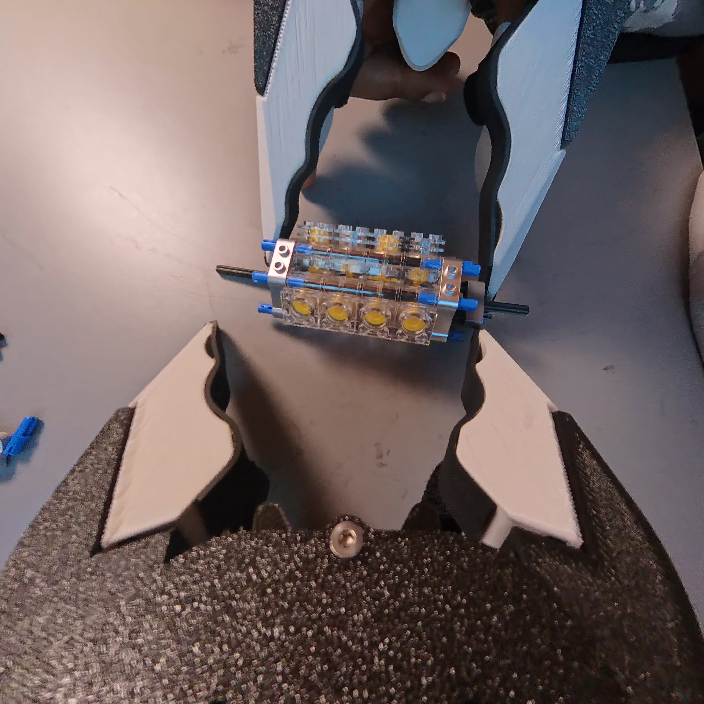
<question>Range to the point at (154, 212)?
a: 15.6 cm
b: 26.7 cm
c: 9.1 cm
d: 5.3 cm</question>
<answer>a</answer>
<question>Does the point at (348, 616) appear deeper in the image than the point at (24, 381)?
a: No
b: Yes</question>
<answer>a</answer>
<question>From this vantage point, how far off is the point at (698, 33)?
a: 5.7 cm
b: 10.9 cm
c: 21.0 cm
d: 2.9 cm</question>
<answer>c</answer>
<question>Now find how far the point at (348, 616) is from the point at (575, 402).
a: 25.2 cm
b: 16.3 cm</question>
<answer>b</answer>
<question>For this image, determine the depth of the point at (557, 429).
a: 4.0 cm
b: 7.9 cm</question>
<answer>b</answer>
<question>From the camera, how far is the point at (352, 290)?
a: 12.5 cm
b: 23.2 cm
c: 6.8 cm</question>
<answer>a</answer>
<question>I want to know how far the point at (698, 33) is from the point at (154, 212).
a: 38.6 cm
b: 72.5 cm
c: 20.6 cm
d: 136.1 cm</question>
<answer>a</answer>
